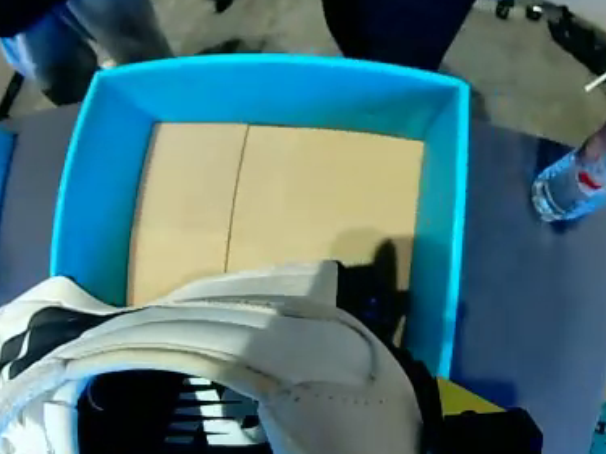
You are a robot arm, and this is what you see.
Q: How far do you reckon the open shoebox at [260, 186] is from the spot at pixel [299, 96]?
A: Roughly 0.12 metres.
Q: How far do you reckon the spot at pixel [446, 248] is from the spot at pixel [357, 104]?
A: Roughly 0.17 metres.
Q: How far do you reckon the spot at pixel [288, 131] is from the spot at pixel [432, 138]?
A: Roughly 0.17 metres.
